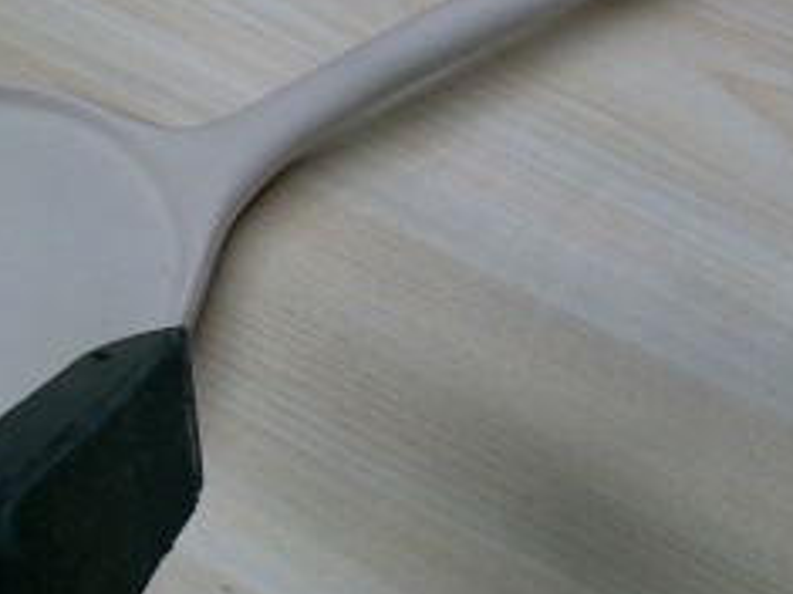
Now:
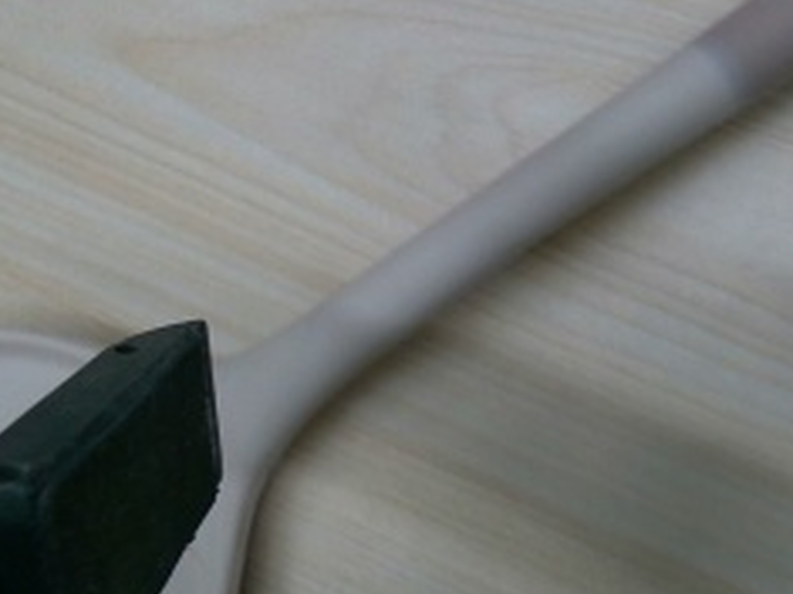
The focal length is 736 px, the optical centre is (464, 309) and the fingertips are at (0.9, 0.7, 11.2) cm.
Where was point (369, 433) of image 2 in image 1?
[321, 202]
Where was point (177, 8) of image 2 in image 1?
out of view
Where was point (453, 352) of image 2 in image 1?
[397, 146]
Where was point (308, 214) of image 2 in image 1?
[291, 38]
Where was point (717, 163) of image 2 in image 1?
[614, 25]
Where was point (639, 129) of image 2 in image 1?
out of view
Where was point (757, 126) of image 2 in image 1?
[646, 3]
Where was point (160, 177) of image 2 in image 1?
out of view
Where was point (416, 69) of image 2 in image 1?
out of view
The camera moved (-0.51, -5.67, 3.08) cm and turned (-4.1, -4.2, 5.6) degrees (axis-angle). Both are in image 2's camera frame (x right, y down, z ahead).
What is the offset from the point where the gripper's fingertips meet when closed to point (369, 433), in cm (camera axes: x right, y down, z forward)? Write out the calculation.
Same point in image 1: (321, 202)
Lens distortion: small
Corrected for the turn = (321, 202) rotated by (4.1, 4.2, -5.6) degrees = (363, 161)
Disparity in y = 161 - 433 = -272 px
Pixels from centre = 161 - 309 = -148 px
Depth = (focal length * move down - pixels from centre * move ahead) / disparity = (736 * (-5.67) - (-148) * 3.08) / (-272) = (-4173.12 - (-455.84)) / (-272) = -3717.28 / (-272) = 13.7 cm
Right of the camera = (x - centre x) * depth / focal length = (369 - 464) * 13.7 / 736 = -1.8 cm
Down from the camera = (y - centre y) * depth / focal length = (433 - 309) * 13.7 / 736 = 2.3 cm
From the fingertips = (right, down, depth) - fingertips = (-1.8, 2.3, 13.7) - (0.9, 0.7, 11.2) = (-2.7, 1.6, 2.5) cm
Would closing now pinch that exact spot? no
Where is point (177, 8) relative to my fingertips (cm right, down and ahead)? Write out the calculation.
Same point in image 1: out of view, so can't triangulate
Depth by eye ~ 16.2 cm
Right of the camera = (x - centre x) * depth / focal length = (177 - 464) * 16.2 / 736 = -6.3 cm
Down from the camera = (y - centre y) * depth / focal length = (8 - 309) * 16.2 / 736 = -6.6 cm
From the fingertips = (right, down, depth) - fingertips = (-6.3, -6.6, 16.2) - (0.9, 0.7, 11.2) = (-7.2, -7.3, 5.0) cm
Would closing now pinch that exact spot? no
